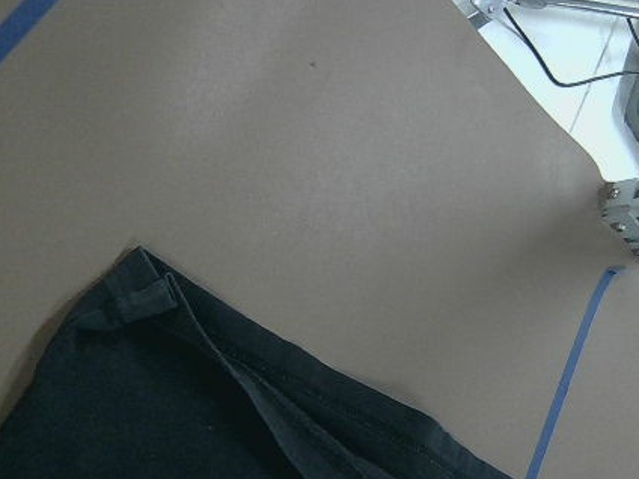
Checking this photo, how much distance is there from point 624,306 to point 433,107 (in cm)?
23.2

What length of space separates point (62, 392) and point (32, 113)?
0.122 meters

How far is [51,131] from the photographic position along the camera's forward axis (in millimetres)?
314

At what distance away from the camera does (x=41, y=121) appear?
0.312 meters

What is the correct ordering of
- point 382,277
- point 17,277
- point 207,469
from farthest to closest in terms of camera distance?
point 382,277 → point 207,469 → point 17,277

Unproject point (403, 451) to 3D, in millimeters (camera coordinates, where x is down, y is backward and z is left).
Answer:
(121, -396, -48)

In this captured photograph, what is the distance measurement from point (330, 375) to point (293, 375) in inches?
0.91

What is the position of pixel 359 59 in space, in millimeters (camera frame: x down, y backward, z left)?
(-106, -417, -24)

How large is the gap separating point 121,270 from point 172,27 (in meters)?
0.124

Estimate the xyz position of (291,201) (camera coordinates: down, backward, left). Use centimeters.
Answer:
(-2.1, -37.9, 1.5)

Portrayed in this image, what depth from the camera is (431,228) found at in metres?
0.434

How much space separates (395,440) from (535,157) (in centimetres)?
22.9

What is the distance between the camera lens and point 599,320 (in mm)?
518

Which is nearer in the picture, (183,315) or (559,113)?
(183,315)

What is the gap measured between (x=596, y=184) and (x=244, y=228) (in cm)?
30.4

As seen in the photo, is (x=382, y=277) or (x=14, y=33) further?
(x=382, y=277)

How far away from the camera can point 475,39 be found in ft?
1.558

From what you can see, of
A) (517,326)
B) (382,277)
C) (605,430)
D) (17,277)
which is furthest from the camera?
(605,430)

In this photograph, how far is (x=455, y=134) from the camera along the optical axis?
45.5 centimetres

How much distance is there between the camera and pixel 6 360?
29.2 centimetres

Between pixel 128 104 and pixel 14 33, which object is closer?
pixel 14 33

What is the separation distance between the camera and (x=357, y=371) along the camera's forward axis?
39.0cm

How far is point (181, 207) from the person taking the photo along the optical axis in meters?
0.344
